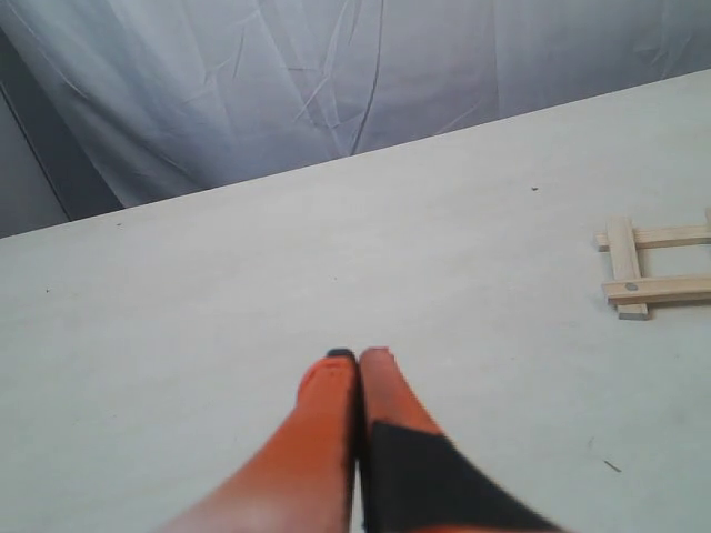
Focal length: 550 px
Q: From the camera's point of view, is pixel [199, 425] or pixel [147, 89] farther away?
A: pixel [147, 89]
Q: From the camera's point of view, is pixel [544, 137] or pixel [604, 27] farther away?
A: pixel [604, 27]
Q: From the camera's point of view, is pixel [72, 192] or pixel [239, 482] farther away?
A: pixel [72, 192]
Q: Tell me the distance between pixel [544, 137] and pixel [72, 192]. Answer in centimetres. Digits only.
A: 79.6
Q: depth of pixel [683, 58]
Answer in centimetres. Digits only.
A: 85.7
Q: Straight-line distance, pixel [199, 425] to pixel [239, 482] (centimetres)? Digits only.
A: 31.3
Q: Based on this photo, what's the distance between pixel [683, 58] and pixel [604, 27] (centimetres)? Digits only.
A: 15.3
